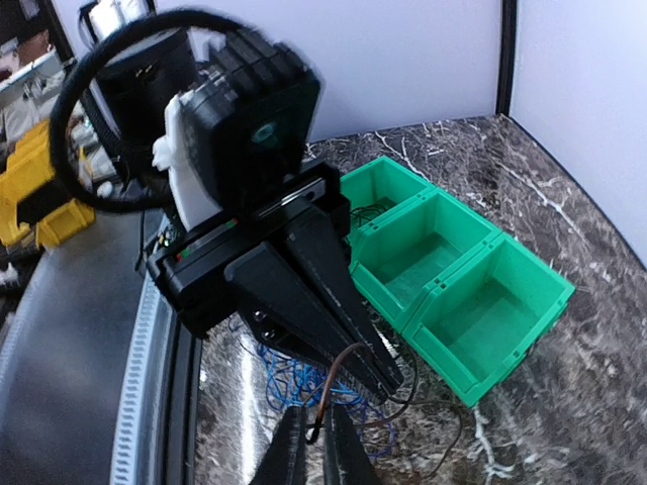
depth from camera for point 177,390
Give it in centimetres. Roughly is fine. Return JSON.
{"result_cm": 41}

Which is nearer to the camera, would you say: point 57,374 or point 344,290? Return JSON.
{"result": "point 344,290"}

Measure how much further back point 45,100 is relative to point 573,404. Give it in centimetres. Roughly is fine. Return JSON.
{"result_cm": 42}

